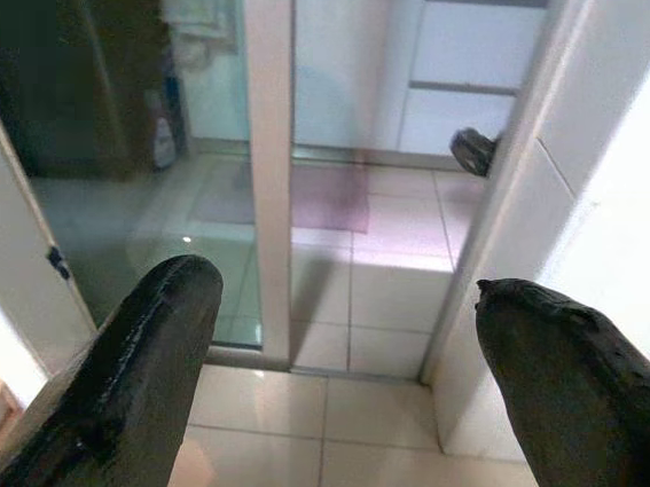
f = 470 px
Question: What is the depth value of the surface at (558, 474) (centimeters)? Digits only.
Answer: 7.5

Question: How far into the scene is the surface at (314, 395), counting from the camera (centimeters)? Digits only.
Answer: 84.7

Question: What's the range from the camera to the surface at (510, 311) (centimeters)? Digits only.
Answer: 8.9

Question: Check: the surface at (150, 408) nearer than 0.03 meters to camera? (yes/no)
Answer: No

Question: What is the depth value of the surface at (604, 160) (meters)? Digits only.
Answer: 0.355

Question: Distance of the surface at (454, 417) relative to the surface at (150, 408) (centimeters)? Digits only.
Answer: 76.6

